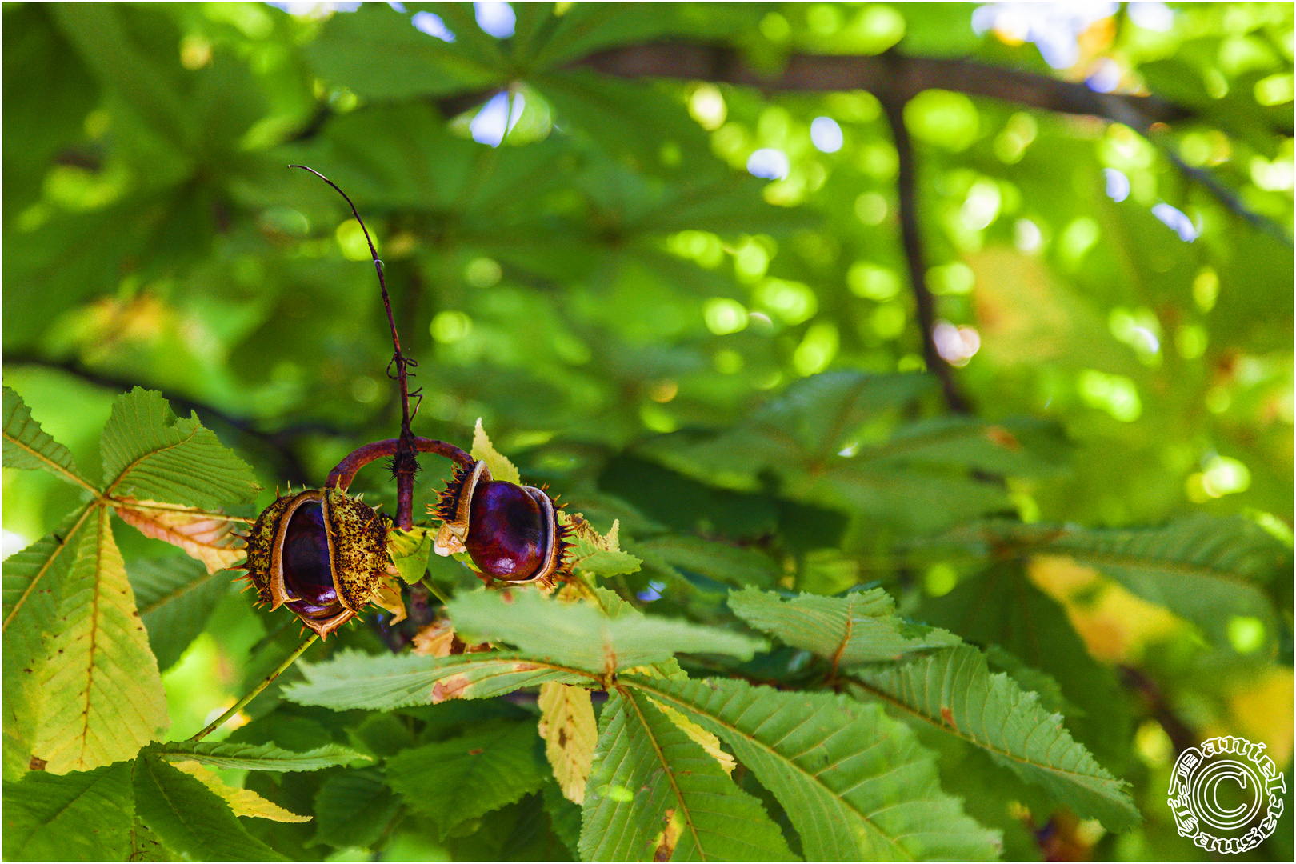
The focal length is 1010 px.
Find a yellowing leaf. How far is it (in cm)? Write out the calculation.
Pixel: (240, 795)
Edges: (171, 763), (307, 822)
Size in the image = √((307 - 171)² + (822 - 763)²) = 148 px
Actual size ≈ 6.0 cm
Distance = focal length × actual size / size in the image = 1010 × 6.0 / 148 = 40.9 cm
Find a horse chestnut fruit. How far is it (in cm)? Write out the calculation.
Pixel: (318, 556)
Edges: (248, 568), (386, 546)
Size in the image = √((386 - 248)² + (568 - 546)²) = 140 px
Actual size ≈ 4.8 cm
Distance = focal length × actual size / size in the image = 1010 × 4.8 / 140 = 34.6 cm
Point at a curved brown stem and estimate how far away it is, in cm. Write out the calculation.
Pixel: (402, 374)
Edges: (319, 173), (412, 525)
Size in the image = √((412 - 319)² + (525 - 173)²) = 364 px
Actual size ≈ 12.8 cm
Distance = focal length × actual size / size in the image = 1010 × 12.8 / 364 = 35.5 cm
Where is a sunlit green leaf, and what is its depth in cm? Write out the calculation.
Pixel: (587, 632)
Edges: (450, 614), (761, 648)
Size in the image = √((761 - 450)² + (648 - 614)²) = 313 px
Actual size ≈ 9.5 cm
Distance = focal length × actual size / size in the image = 1010 × 9.5 / 313 = 30.7 cm
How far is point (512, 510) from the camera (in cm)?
34.2
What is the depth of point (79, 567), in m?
0.399
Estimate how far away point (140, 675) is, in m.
0.394
